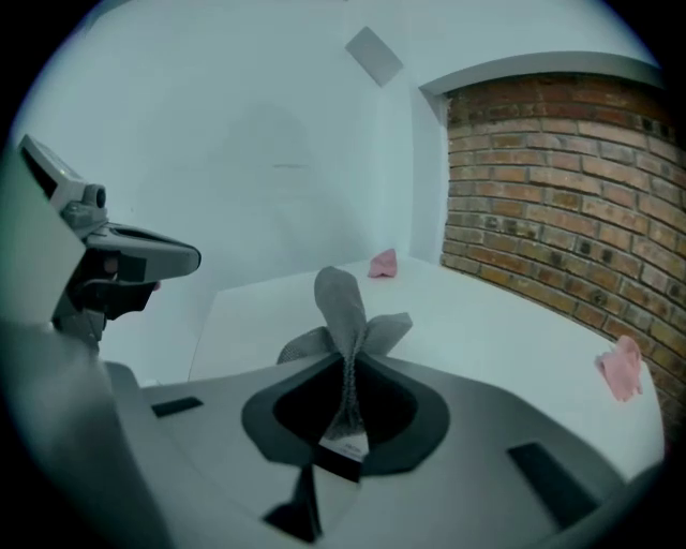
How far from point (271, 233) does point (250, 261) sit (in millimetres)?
106

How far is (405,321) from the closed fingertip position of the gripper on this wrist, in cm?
6.0

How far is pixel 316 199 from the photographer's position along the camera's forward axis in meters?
0.487

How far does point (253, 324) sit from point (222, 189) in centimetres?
38.3

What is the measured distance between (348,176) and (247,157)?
0.329 m

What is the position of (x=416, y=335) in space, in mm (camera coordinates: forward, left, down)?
(209, -95, 85)

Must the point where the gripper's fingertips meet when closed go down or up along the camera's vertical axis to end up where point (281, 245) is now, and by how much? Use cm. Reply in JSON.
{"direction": "up", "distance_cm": 14.4}

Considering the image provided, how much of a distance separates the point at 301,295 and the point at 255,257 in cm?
24.0

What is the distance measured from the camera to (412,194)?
1.633ft

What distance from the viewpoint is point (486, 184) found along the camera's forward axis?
42.2 cm

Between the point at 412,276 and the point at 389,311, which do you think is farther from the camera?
the point at 412,276

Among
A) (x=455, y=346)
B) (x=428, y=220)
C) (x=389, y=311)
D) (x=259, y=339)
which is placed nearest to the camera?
(x=455, y=346)

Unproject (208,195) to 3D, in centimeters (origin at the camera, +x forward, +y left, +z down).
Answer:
(33.1, 37.6, -21.3)

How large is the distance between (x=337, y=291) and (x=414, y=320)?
0.532 feet

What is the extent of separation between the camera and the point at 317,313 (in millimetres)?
265

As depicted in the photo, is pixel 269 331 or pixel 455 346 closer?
pixel 455 346

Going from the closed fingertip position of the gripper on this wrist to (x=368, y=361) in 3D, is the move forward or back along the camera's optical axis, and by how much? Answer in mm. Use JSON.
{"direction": "back", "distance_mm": 22}

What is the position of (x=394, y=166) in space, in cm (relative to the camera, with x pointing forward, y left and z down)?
(51.8, -17.2, -39.6)

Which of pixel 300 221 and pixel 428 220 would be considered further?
pixel 428 220

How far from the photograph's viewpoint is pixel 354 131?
466 millimetres

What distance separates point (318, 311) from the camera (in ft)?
0.885

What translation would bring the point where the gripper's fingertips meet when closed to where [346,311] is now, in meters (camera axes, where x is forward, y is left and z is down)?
(0.019, -0.006, -0.024)

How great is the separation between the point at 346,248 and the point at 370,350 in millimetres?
507

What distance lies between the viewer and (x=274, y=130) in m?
0.355

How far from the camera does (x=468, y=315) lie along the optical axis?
0.237 meters

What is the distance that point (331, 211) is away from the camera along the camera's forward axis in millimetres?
525

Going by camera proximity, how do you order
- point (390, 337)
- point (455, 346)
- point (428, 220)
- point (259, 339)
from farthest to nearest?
point (428, 220), point (259, 339), point (455, 346), point (390, 337)
